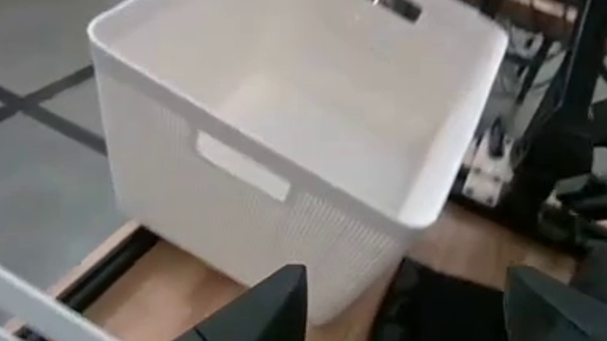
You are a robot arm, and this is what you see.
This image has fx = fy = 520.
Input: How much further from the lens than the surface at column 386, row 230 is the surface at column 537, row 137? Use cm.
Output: 24 centimetres
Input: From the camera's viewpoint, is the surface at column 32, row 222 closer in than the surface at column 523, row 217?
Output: no
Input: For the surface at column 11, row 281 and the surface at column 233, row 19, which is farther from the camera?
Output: the surface at column 233, row 19
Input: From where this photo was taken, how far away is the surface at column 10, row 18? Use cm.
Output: 267 centimetres
